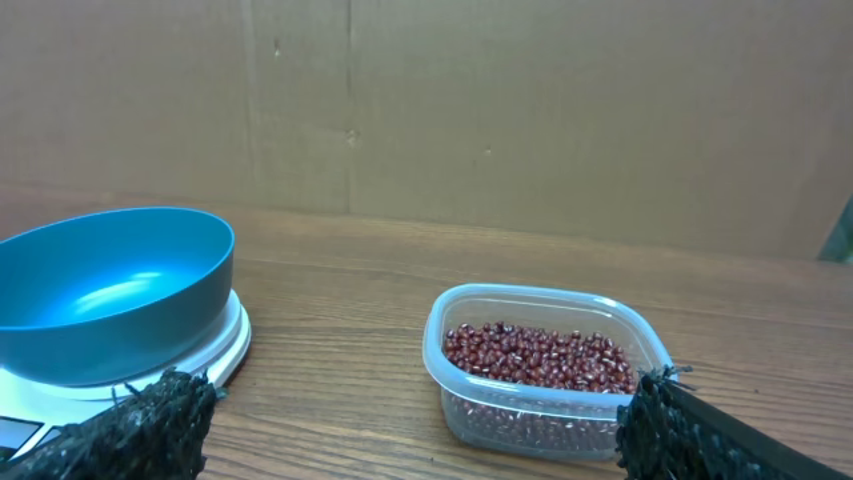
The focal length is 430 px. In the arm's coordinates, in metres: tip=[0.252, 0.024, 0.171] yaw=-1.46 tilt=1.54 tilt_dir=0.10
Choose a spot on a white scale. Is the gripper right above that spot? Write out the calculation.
White scale: pixel (40, 406)
Going straight down, the gripper lands: below the image
Offset right in the image ~ -0.241 m
Offset up in the image ~ 0.131 m
Image right, in the arm's axes = (cos(yaw), sin(yaw)) = (cos(-1.46), sin(-1.46)) = (0.111, -0.994)
Image up, in the arm's axes = (-sin(yaw), cos(yaw)) = (0.994, 0.111)
Move = offset right * image right + offset up * image up = -0.241 * (0.111, -0.994) + 0.131 * (0.994, 0.111) = (0.103, 0.254) m
Target = tip + move = (0.252, 0.024) + (0.103, 0.254) = (0.355, 0.278) m
Length of the move = sqrt(0.103**2 + 0.254**2) = 0.274 m
Lined up (within 0.02 m)? 0.274 >= 0.02, so no
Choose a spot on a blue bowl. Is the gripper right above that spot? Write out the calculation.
Blue bowl: pixel (116, 275)
Going straight down, the gripper lands: below the image
Offset right in the image ~ -0.257 m
Offset up in the image ~ 0.247 m
Image right, in the arm's axes = (cos(yaw), sin(yaw)) = (cos(-1.46), sin(-1.46)) = (0.111, -0.994)
Image up, in the arm's axes = (-sin(yaw), cos(yaw)) = (0.994, 0.111)
Move = offset right * image right + offset up * image up = -0.257 * (0.111, -0.994) + 0.247 * (0.994, 0.111) = (0.217, 0.283) m
Target = tip + move = (0.252, 0.024) + (0.217, 0.283) = (0.469, 0.307) m
Length of the move = sqrt(0.217**2 + 0.283**2) = 0.357 m
Lined up (within 0.02 m)? 0.357 >= 0.02, so no
